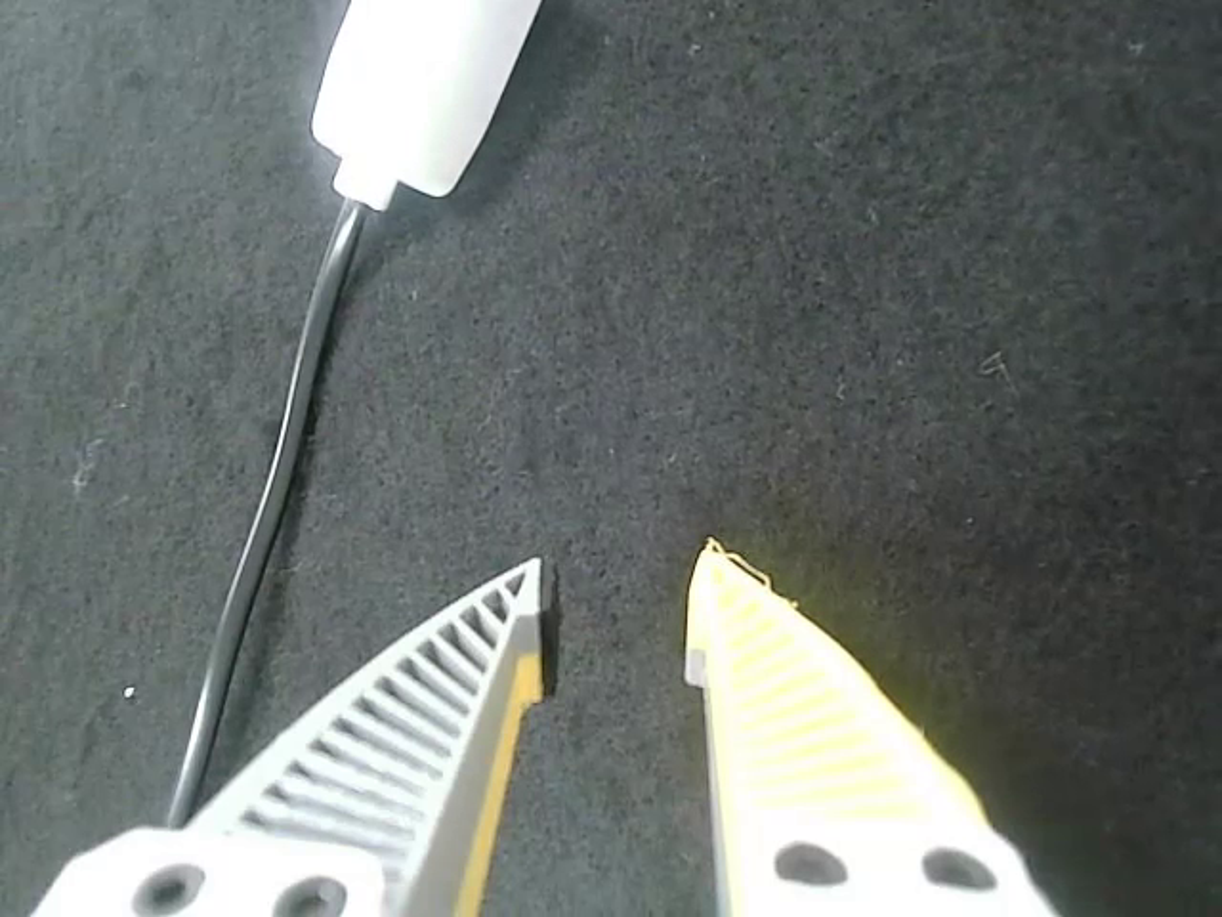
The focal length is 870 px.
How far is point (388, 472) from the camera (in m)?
0.178
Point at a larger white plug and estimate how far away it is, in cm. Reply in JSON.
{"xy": [417, 67], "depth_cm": 16.8}
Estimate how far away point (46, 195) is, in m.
0.231
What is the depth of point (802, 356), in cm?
15.3
